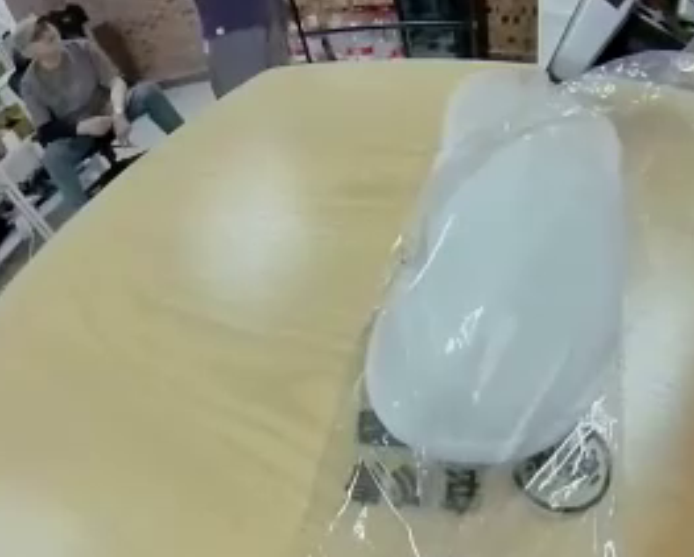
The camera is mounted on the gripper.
Compare the depth of point (175, 120) and point (581, 508). Which is farther? Point (175, 120) is more distant.
I want to know how far point (378, 418) is from the camera. 6.2 inches from the camera.
How far into the scene is point (270, 418), counting from the camera? About 6.9 inches from the camera.
Compare point (80, 389) with point (325, 43): which one is closer to the camera? It looks like point (80, 389) is nearer.
What's the camera depth reading for point (220, 339)? Estimated at 8.7 inches.
Measure how far point (270, 418) and point (325, 43) are from each other. My estimate is 123.9 inches.
